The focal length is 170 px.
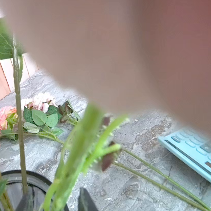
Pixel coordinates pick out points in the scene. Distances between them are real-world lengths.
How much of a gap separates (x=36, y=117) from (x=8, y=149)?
0.107 meters

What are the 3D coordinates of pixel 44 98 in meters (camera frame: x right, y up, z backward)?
(-0.170, 0.018, -0.452)

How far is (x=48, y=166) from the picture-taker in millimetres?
375

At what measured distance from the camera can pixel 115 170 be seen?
15.19 inches

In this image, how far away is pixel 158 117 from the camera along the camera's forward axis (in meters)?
0.511

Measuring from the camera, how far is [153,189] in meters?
0.366

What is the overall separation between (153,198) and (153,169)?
0.055 m

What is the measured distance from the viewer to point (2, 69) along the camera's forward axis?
537mm

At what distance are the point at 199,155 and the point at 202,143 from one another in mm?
38

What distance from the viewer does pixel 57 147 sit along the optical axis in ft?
1.365

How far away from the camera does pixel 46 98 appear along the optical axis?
0.459m

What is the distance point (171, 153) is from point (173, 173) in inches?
1.69

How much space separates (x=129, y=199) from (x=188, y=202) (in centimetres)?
9.5

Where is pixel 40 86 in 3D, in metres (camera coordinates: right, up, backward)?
(-0.245, 0.067, -0.614)

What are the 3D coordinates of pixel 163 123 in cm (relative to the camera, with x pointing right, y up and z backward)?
(13.6, -4.1, -49.5)

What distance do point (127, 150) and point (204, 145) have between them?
147 millimetres

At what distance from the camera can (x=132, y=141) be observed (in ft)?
1.461

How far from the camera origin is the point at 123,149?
42.5 cm
